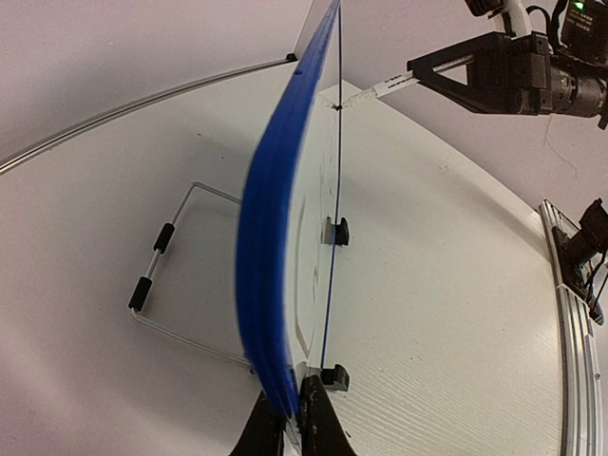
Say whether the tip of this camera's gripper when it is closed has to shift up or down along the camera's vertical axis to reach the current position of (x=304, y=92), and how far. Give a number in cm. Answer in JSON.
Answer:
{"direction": "up", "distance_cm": 7.8}

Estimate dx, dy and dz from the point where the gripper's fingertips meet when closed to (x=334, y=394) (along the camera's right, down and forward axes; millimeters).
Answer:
(31, 85, 137)

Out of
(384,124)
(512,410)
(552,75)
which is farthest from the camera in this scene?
(384,124)

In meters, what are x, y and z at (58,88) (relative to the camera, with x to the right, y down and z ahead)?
(-0.298, -0.167, 0.306)

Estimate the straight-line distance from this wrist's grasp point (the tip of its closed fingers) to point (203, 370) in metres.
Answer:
0.153

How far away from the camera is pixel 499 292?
38.2cm

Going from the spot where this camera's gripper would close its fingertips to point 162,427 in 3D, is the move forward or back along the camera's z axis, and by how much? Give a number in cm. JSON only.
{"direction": "forward", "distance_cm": 8.4}

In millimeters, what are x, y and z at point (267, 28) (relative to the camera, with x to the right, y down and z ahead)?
(-63, -431, 629)

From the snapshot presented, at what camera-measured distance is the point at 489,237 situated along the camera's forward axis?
0.466 meters

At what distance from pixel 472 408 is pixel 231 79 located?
2.024 ft

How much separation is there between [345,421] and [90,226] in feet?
0.919

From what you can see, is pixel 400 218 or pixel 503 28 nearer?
pixel 503 28

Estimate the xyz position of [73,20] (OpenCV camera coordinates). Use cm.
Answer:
(-26.0, -23.6, 26.4)

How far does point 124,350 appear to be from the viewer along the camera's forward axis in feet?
0.675

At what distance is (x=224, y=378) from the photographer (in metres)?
0.218

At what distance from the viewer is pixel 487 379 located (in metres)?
0.278

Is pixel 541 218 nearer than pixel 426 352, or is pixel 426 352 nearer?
pixel 426 352

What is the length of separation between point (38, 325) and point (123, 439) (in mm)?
110

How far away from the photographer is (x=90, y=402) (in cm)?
17.0

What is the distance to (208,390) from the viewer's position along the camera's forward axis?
8.19 inches

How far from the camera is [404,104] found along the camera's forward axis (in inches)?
28.47

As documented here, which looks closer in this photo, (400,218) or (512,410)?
(512,410)

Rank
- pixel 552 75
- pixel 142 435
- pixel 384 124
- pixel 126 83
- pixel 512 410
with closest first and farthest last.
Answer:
1. pixel 142 435
2. pixel 552 75
3. pixel 512 410
4. pixel 126 83
5. pixel 384 124

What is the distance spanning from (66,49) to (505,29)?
46.5cm

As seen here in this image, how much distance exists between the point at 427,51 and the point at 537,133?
320mm

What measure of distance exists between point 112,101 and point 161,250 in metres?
0.286

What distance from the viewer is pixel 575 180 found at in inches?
22.72
